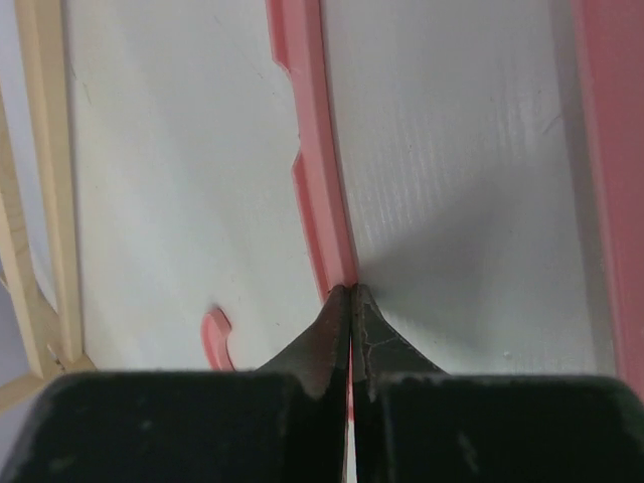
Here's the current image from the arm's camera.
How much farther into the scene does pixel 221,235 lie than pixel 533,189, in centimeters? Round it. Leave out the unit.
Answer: 10
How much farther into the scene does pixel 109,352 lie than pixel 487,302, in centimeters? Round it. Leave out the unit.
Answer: 30
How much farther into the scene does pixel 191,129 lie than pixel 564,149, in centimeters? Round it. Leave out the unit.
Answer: 9
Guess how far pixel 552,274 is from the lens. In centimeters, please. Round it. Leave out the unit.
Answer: 10
